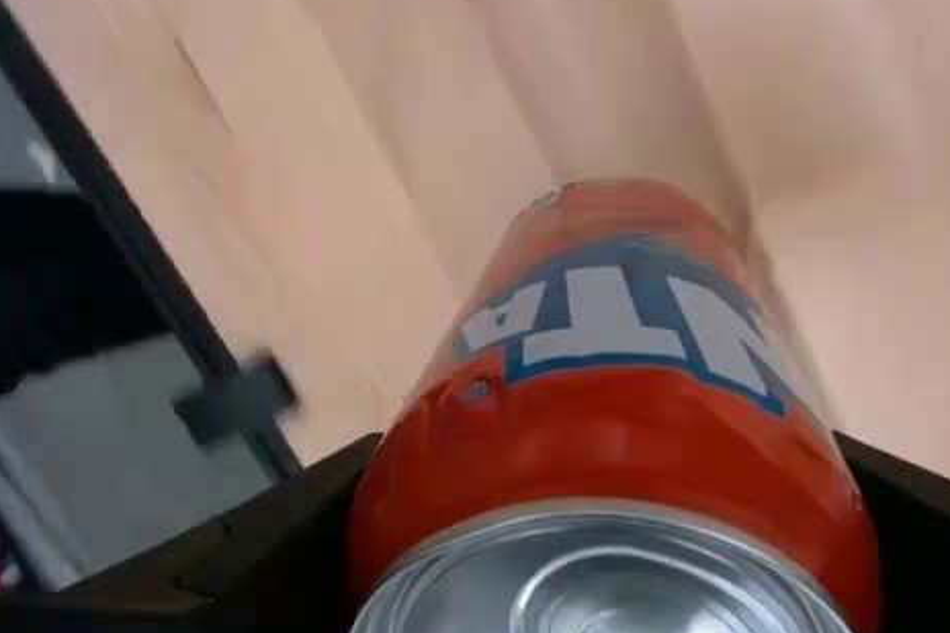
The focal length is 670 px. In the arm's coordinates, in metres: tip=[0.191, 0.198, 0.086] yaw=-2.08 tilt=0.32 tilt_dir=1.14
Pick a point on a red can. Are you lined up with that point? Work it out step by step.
Red can: pixel (584, 431)
Spot straight below the gripper: (611, 455)
Gap right in the image ~ 0.004 m
Gap up in the image ~ 0.024 m
Image right, in the arm's axes = (cos(yaw), sin(yaw)) = (cos(-2.08), sin(-2.08)) = (-0.487, -0.873)
Image up, in the arm's axes = (-sin(yaw), cos(yaw)) = (0.873, -0.487)
Move = gap right * image right + gap up * image up = 0.004 * (-0.487, -0.873) + 0.024 * (0.873, -0.487) = (0.019, -0.015) m
Goal = tip + move = (0.191, 0.198) + (0.019, -0.015) = (0.210, 0.183) m
Distance to move = sqrt(0.019**2 + (-0.015)**2) = 0.024 m
Lined up (within 0.02 m)? 0.024 >= 0.02, so no
